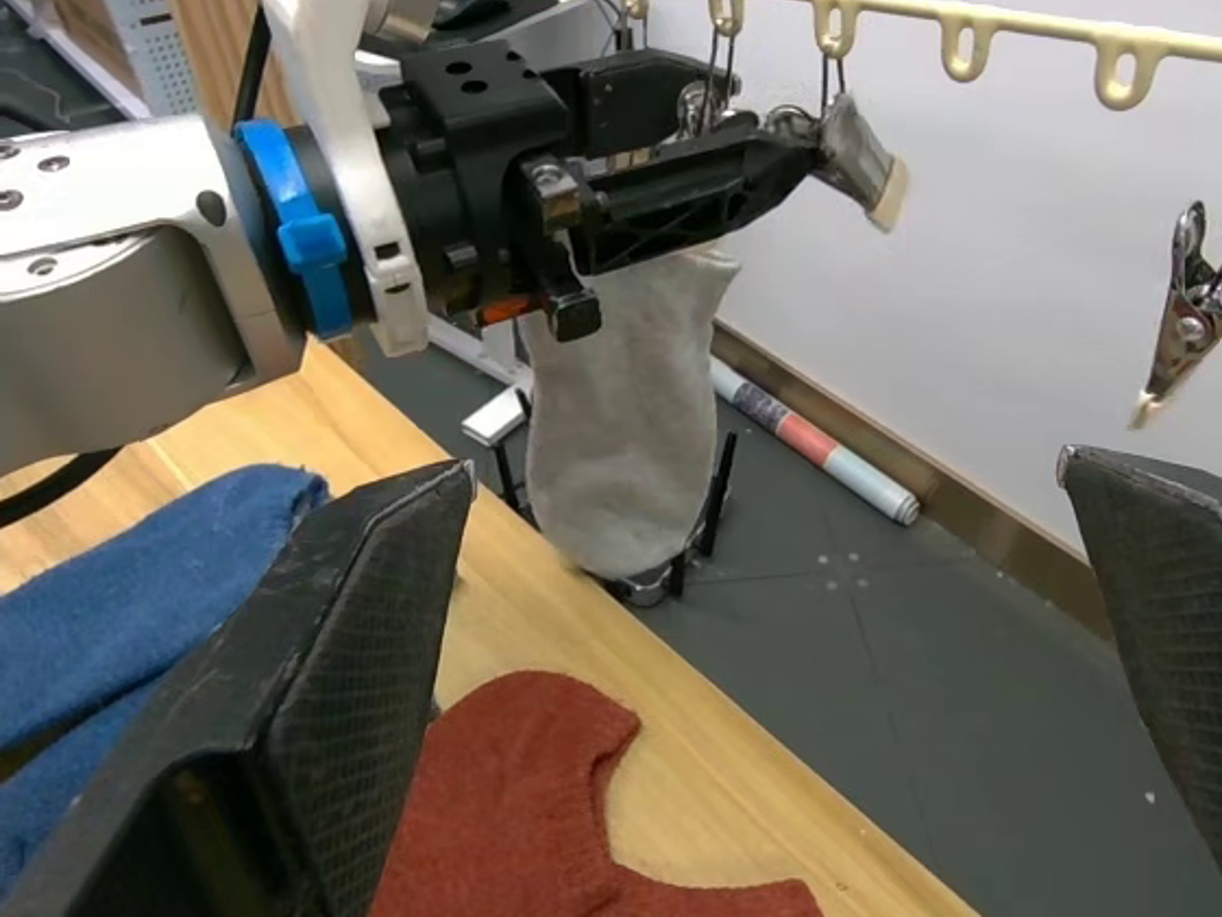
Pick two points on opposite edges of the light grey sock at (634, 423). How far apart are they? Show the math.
Real span ≈ 7.5 cm
Opposite edges: (532, 414), (717, 431)
Span in the image = sqrt((717 - 532)^2 + (431 - 414)^2) = 186 px
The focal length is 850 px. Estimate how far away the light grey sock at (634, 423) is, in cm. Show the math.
Depth = focal length * real span / span in the image = 850 * 7.5 / 186 = 34.3 cm
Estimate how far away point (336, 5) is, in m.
0.159
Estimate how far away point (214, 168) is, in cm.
16.4
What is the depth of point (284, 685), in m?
0.061
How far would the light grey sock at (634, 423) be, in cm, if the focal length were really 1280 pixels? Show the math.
Depth = focal length * real span / span in the image = 1280 * 7.5 / 186 = 51.6 cm
